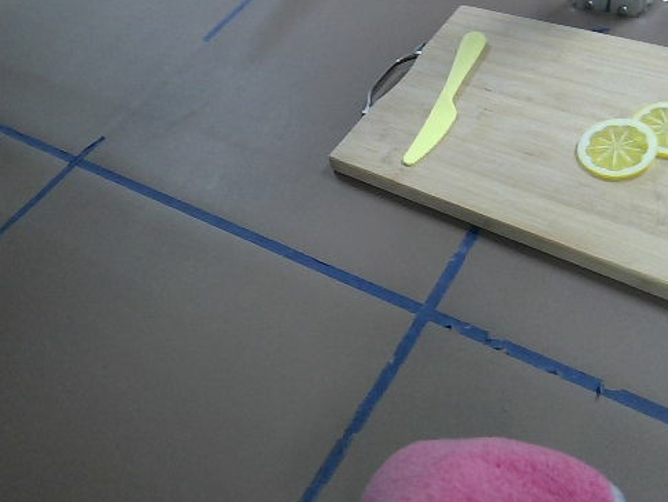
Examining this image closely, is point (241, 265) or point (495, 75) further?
point (495, 75)

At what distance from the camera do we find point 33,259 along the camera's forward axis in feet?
1.889

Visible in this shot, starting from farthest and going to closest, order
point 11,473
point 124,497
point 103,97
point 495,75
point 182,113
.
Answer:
point 103,97, point 182,113, point 495,75, point 11,473, point 124,497

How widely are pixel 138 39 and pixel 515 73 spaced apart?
450mm

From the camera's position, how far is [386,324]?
1.515 feet

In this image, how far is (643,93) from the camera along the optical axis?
0.527 m

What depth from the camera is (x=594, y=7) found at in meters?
0.617

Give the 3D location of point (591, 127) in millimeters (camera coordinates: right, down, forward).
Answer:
(210, -100, 516)

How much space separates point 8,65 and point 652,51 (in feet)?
2.361

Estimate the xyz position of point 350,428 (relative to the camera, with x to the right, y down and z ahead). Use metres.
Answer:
(0.011, 0.117, 0.421)

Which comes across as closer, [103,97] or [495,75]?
[495,75]

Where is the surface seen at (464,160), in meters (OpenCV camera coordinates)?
(0.108, -0.074, 0.522)

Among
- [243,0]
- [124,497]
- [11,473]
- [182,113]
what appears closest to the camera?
[124,497]

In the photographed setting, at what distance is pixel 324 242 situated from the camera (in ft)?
1.704

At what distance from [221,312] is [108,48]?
432 millimetres

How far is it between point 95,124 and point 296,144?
0.234 metres

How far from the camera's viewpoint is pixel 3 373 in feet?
1.662

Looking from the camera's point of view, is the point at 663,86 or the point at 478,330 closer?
the point at 478,330

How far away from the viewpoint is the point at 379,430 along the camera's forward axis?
41.6 centimetres

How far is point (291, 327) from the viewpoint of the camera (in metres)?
0.477

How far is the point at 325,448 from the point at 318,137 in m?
0.298

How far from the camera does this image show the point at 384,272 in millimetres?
490

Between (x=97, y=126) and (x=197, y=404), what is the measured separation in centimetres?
36.3
